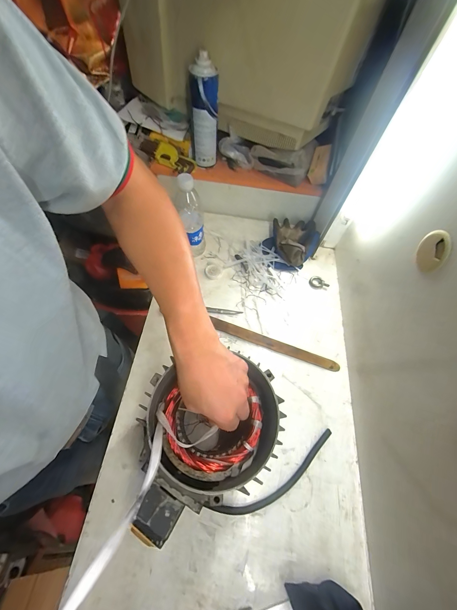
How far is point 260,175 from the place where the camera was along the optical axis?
2.223ft

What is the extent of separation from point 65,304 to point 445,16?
57.4cm

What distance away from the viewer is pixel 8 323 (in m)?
0.225

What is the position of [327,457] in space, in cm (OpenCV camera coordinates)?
(18.8, 28.9, 46.9)

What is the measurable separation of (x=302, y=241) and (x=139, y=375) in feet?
1.712

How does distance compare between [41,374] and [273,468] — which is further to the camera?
[273,468]

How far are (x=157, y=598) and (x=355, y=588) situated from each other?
304 millimetres

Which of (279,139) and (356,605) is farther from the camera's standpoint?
(279,139)

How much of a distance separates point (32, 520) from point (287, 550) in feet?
3.009

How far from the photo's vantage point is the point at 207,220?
2.418ft

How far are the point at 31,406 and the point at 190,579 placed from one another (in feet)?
1.216

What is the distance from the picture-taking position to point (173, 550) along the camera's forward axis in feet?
1.295

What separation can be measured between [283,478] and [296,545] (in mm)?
92

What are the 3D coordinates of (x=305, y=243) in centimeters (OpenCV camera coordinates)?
(20.5, -16.3, 65.9)

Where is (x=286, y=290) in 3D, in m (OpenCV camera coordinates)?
(0.152, -0.038, 0.646)

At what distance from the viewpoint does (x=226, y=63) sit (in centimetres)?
57.3

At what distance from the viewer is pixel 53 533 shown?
826 mm

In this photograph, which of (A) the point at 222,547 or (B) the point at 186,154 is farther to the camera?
(B) the point at 186,154

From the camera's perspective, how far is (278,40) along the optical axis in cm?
47.5

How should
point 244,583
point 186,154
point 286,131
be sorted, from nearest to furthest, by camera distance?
point 244,583 → point 286,131 → point 186,154

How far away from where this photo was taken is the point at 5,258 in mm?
212

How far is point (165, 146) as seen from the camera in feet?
2.186

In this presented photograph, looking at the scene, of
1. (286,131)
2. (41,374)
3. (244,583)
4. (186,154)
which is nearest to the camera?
(41,374)
